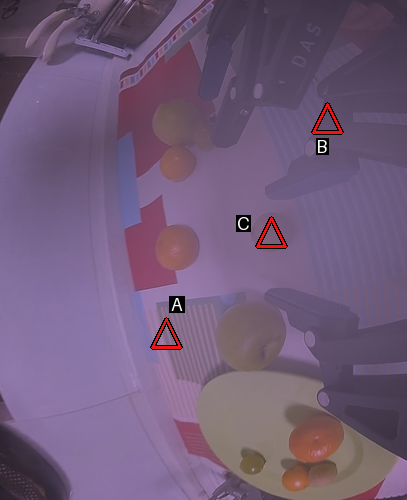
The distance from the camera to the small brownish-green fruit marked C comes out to 12.7cm.
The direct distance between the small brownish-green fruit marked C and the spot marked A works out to 18.9cm.
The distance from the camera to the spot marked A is 24.8cm.
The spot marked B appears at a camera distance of 6.1cm.
